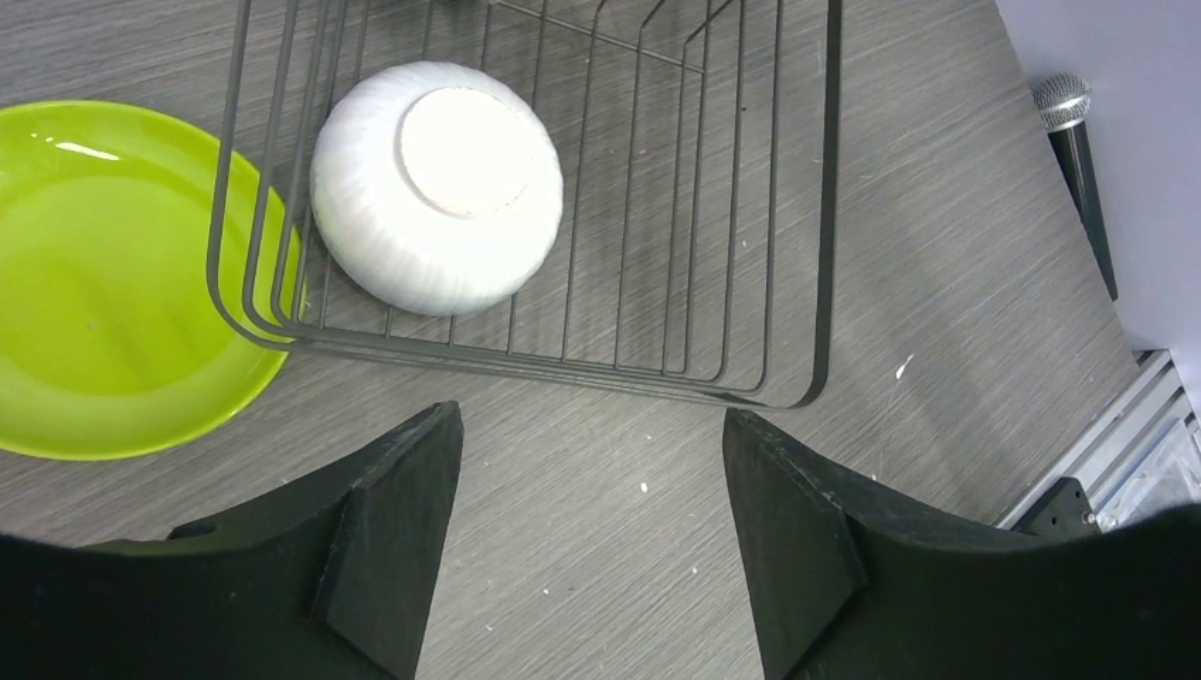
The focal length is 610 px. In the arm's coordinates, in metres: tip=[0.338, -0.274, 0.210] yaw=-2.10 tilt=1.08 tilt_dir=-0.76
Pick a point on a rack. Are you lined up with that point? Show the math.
Rack: pixel (673, 305)
Going straight down, the gripper lands at: (449, 429)
Error right in the picture ~ 0.135 m
Error up in the picture ~ 0.079 m
Picture right, in the arm's axes = (cos(yaw), sin(yaw)) = (cos(-2.10), sin(-2.10)) = (-0.505, -0.863)
Picture up, in the arm's axes = (-sin(yaw), cos(yaw)) = (0.863, -0.505)
Move = error right * picture right + error up * picture up = 0.135 * (-0.505, -0.863) + 0.079 * (0.863, -0.505) = (0.000, -0.156) m
Goal = tip + move = (0.338, -0.274) + (0.000, -0.156) = (0.338, -0.430) m
Distance to move = sqrt(0.000**2 + (-0.156)**2) = 0.156 m
Lined up (within 0.02 m)? 0.156 >= 0.02, so no
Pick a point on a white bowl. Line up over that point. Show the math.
White bowl: pixel (435, 180)
Going straight down, the gripper lands at: (449, 429)
Error right in the picture ~ -0.026 m
Error up in the picture ~ 0.096 m
Picture right, in the arm's axes = (cos(yaw), sin(yaw)) = (cos(-2.10), sin(-2.10)) = (-0.505, -0.863)
Picture up, in the arm's axes = (-sin(yaw), cos(yaw)) = (0.863, -0.505)
Move = error right * picture right + error up * picture up = -0.026 * (-0.505, -0.863) + 0.096 * (0.863, -0.505) = (0.096, -0.026) m
Goal = tip + move = (0.338, -0.274) + (0.096, -0.026) = (0.434, -0.300) m
Distance to move = sqrt(0.096**2 + (-0.026)**2) = 0.099 m
Lined up before the move (within 0.02 m)? 0.099 >= 0.02, so no
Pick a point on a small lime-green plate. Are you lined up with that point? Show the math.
Small lime-green plate: pixel (131, 369)
Going straight down, the gripper lands at: (449, 429)
Error right in the picture ~ -0.141 m
Error up in the picture ~ 0.024 m
Picture right, in the arm's axes = (cos(yaw), sin(yaw)) = (cos(-2.10), sin(-2.10)) = (-0.505, -0.863)
Picture up, in the arm's axes = (-sin(yaw), cos(yaw)) = (0.863, -0.505)
Move = error right * picture right + error up * picture up = -0.141 * (-0.505, -0.863) + 0.024 * (0.863, -0.505) = (0.092, 0.110) m
Goal = tip + move = (0.338, -0.274) + (0.092, 0.110) = (0.430, -0.164) m
Distance to move = sqrt(0.092**2 + 0.110**2) = 0.143 m
Lined up (within 0.02 m)? 0.143 >= 0.02, so no
